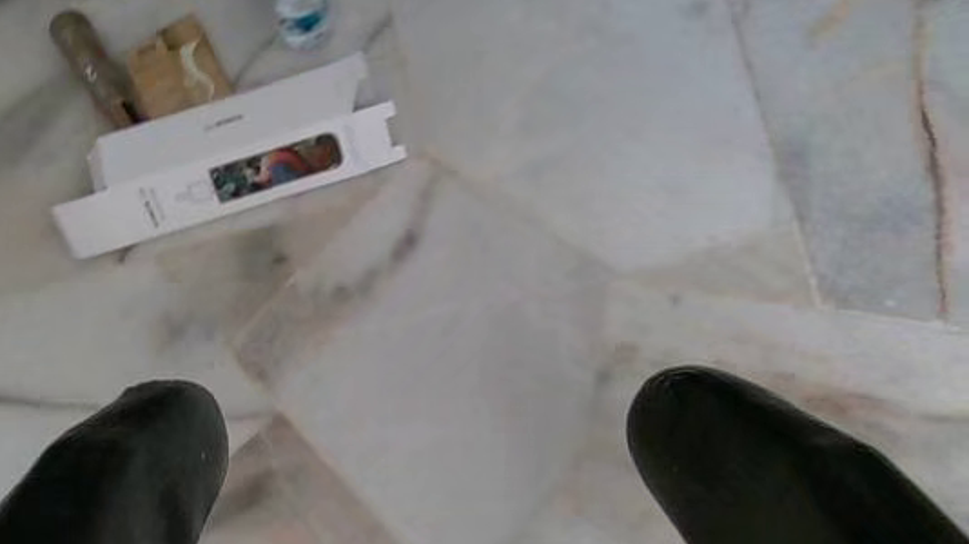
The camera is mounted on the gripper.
Q1. For a two-finger grasp, how wide is the brown packet? Answer in a sentence.
A1. The width of the brown packet is 9 centimeters.

Q2. What distance is there between the brown packet and the white box? Answer in a sentence.
A2. The real-world distance between the brown packet and the white box is approximately 14 centimeters.

